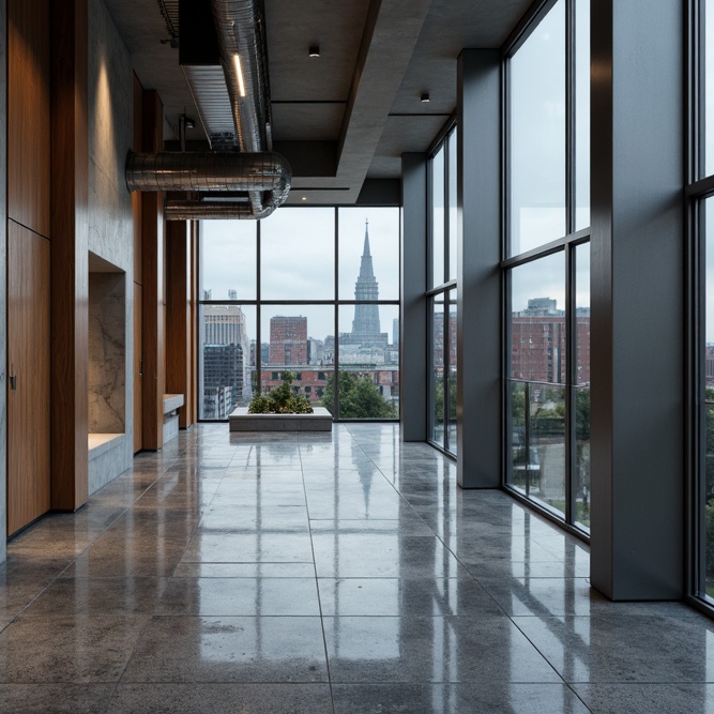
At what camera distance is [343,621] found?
467 cm

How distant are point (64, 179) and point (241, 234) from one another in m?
10.7

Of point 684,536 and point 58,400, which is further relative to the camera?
point 58,400

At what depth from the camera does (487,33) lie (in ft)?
29.1

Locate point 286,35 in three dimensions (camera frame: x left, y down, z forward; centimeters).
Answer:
(78, -354, 921)

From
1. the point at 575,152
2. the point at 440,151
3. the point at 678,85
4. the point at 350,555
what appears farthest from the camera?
the point at 440,151

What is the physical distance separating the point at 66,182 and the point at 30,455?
235 centimetres

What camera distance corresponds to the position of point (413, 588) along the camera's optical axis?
5.37m

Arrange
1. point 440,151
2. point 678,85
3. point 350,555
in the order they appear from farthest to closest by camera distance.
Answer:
point 440,151 > point 350,555 > point 678,85

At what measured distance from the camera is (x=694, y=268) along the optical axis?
16.6 ft

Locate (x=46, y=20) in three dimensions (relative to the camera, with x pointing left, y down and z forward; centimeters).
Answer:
(266, -288, 702)

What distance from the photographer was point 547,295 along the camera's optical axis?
26.3 ft

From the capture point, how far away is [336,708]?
140 inches

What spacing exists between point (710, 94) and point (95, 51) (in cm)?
574

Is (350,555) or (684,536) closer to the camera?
(684,536)

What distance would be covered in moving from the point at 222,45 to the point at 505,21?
3079 millimetres

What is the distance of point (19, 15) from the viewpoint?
20.2ft

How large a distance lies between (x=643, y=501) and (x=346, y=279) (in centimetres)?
1303

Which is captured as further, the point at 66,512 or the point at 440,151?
the point at 440,151

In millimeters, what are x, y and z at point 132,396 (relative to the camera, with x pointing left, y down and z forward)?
(2832, 496, 10660)

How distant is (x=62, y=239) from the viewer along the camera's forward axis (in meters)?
7.25

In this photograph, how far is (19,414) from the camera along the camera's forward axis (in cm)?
641

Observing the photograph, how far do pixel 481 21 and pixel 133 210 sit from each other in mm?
5119
